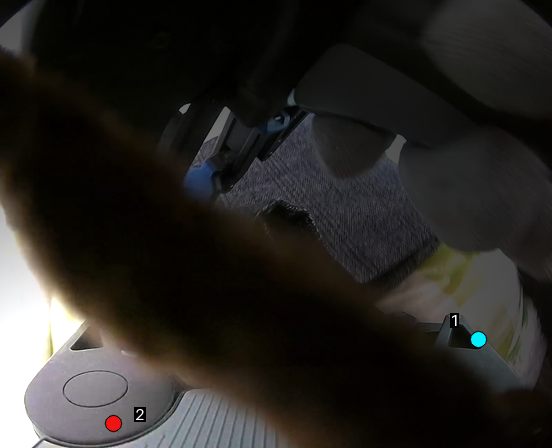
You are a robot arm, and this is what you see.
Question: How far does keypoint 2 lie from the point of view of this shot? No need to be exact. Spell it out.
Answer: Four centimetres.

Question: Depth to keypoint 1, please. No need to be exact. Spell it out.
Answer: Six centimetres.

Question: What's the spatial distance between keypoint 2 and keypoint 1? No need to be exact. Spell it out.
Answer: Eleven centimetres.

